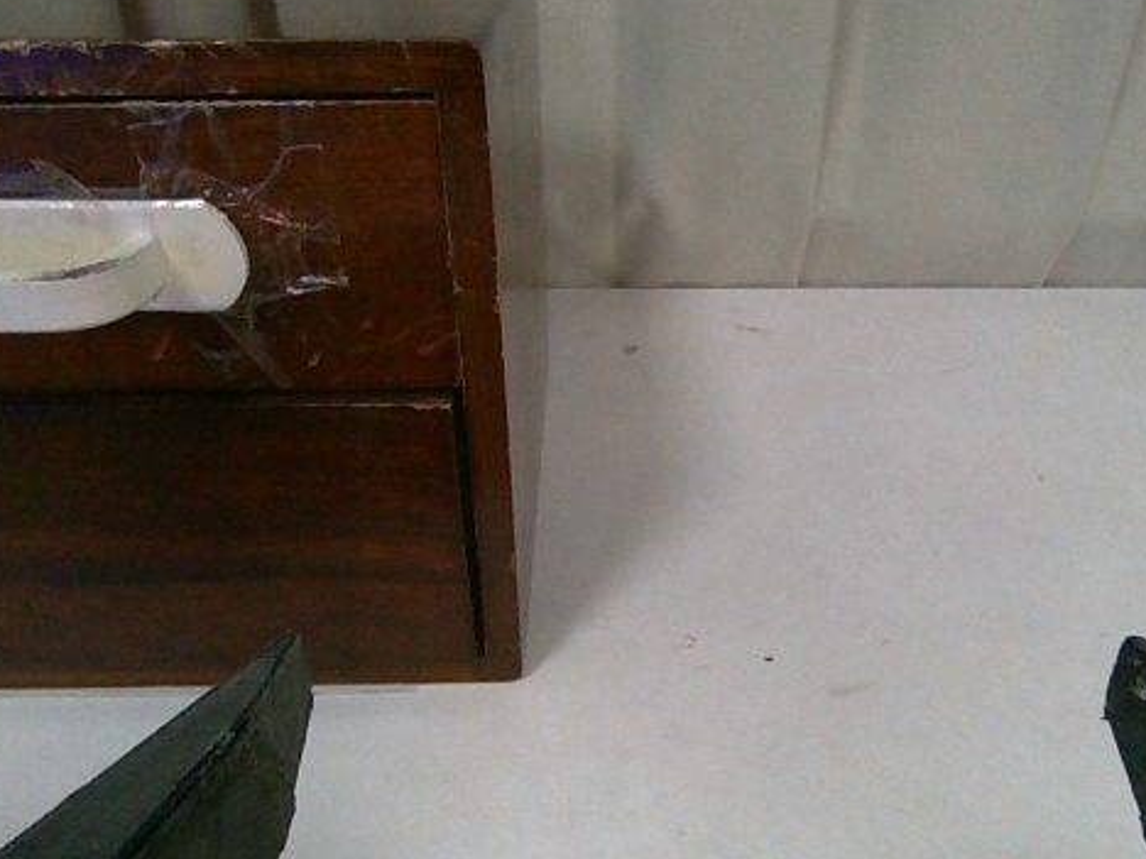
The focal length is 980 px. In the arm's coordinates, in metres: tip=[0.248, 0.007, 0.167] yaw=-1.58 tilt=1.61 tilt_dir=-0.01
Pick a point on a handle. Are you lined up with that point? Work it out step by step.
Handle: at (57, 253)
Going straight down, the gripper lands: below the image
Error right in the image: about -0.149 m
Error up in the image: about 0.162 m
Image right, in the arm's axes = (cos(yaw), sin(yaw)) = (cos(-1.58), sin(-1.58)) = (-0.009, -1.000)
Image up, in the arm's axes = (-sin(yaw), cos(yaw)) = (1.000, -0.009)
Move = error right * image right + error up * image up = -0.149 * (-0.009, -1.000) + 0.162 * (1.000, -0.009) = (0.163, 0.148) m
Goal = tip + move = (0.248, 0.007) + (0.163, 0.148) = (0.411, 0.155) m
Length of the move = sqrt(0.163^2 + 0.148^2) = 0.220 m
Lined up (within 0.02 m)? 0.220 >= 0.02, so no
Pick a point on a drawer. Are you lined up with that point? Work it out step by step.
Drawer: at (133, 539)
Going straight down, the gripper lands: below the image
Error right in the image: about -0.158 m
Error up in the image: about 0.171 m
Image right, in the arm's axes = (cos(yaw), sin(yaw)) = (cos(-1.58), sin(-1.58)) = (-0.009, -1.000)
Image up, in the arm's axes = (-sin(yaw), cos(yaw)) = (1.000, -0.009)
Move = error right * image right + error up * image up = -0.158 * (-0.009, -1.000) + 0.171 * (1.000, -0.009) = (0.172, 0.156) m
Goal = tip + move = (0.248, 0.007) + (0.172, 0.156) = (0.420, 0.163) m
Length of the move = sqrt(0.172^2 + 0.156^2) = 0.232 m
Lined up (within 0.02 m)? 0.232 >= 0.02, so no
